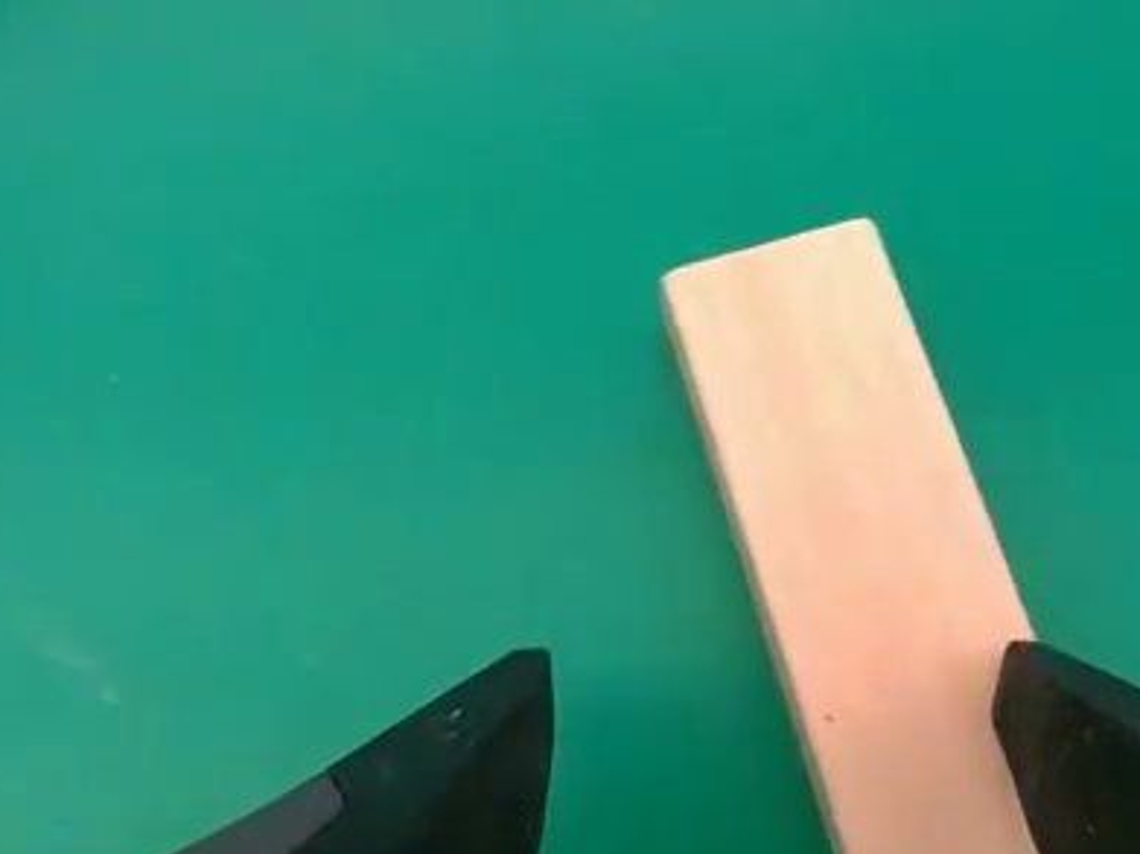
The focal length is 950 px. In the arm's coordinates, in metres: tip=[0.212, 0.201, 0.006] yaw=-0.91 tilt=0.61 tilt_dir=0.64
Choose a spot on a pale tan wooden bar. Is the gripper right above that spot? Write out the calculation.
Pale tan wooden bar: at (870, 616)
Going straight down, the gripper lands at: (760, 713)
Offset right in the picture ≈ 0.013 m
Offset up in the picture ≈ 0.012 m
Picture right, in the arm's axes = (cos(yaw), sin(yaw)) = (cos(-0.91), sin(-0.91)) = (0.614, -0.790)
Picture up, in the arm's axes = (-sin(yaw), cos(yaw)) = (0.790, 0.614)
Move = offset right * picture right + offset up * picture up = 0.013 * (0.614, -0.790) + 0.012 * (0.790, 0.614) = (0.017, -0.003) m
New position = tip + move = (0.212, 0.201) + (0.017, -0.003) = (0.229, 0.198) m
Distance to move = sqrt(0.017^2 + (-0.003)^2) = 0.017 m
Lined up (within 0.02 m)? 0.017 < 0.02, so yes
